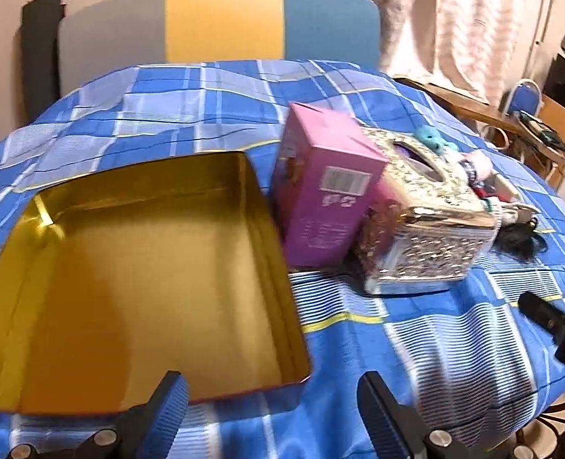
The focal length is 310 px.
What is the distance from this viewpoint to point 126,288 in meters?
0.260

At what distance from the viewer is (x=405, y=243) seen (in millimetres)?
230

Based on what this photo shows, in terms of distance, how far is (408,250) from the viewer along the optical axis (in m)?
0.235

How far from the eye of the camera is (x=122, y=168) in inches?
13.20

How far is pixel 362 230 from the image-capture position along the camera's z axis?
26.9cm

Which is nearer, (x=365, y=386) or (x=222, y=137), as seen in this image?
(x=365, y=386)

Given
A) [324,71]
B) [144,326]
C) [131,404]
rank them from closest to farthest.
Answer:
[131,404]
[144,326]
[324,71]

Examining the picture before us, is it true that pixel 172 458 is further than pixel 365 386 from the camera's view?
Yes

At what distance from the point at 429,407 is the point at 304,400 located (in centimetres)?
10.1

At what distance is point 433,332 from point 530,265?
0.274m

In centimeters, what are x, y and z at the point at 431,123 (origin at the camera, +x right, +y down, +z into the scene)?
(34.7, -26.5, 65.1)

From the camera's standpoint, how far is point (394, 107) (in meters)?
0.691

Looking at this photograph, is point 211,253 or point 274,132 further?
point 274,132

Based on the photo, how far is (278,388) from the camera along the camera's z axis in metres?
0.153

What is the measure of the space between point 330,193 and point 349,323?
0.103 metres

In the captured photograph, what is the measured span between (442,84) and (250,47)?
0.906 m

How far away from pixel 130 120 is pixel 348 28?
853 mm

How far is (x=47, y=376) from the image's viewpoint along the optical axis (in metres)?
0.184

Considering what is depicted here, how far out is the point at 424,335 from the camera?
239 millimetres

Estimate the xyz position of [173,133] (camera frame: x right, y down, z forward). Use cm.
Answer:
(-18.9, -17.7, 51.3)

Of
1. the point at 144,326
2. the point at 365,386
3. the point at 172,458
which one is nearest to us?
the point at 365,386

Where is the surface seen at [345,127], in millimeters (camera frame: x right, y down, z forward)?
(52, -86, 246)

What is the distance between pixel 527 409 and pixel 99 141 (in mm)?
756
